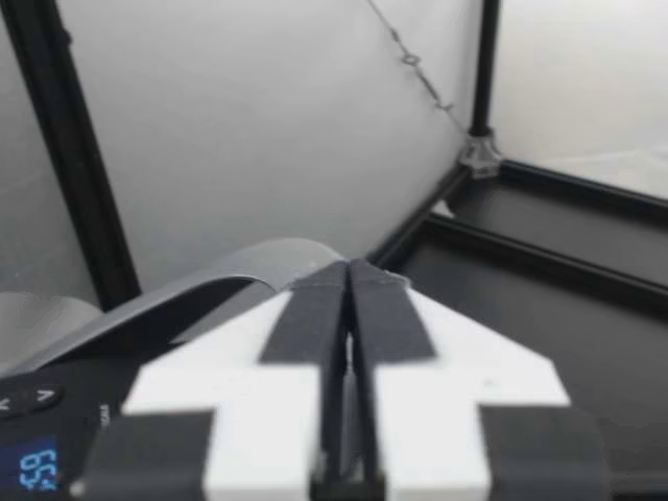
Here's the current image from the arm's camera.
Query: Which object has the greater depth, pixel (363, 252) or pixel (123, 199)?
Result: pixel (363, 252)
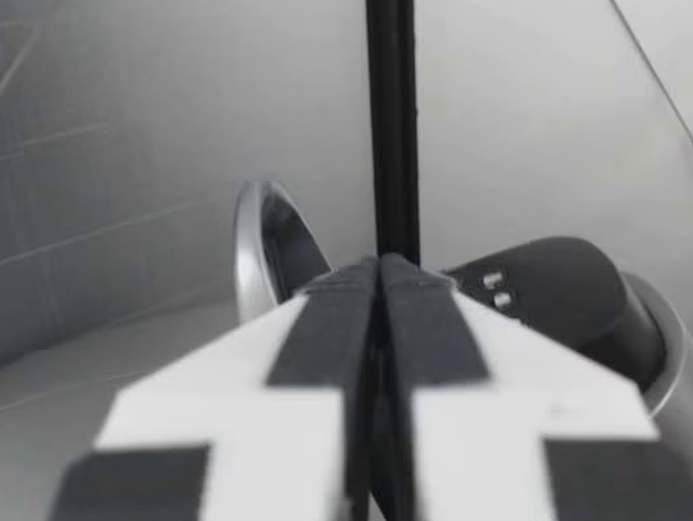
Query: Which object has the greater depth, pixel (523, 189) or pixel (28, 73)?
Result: pixel (523, 189)
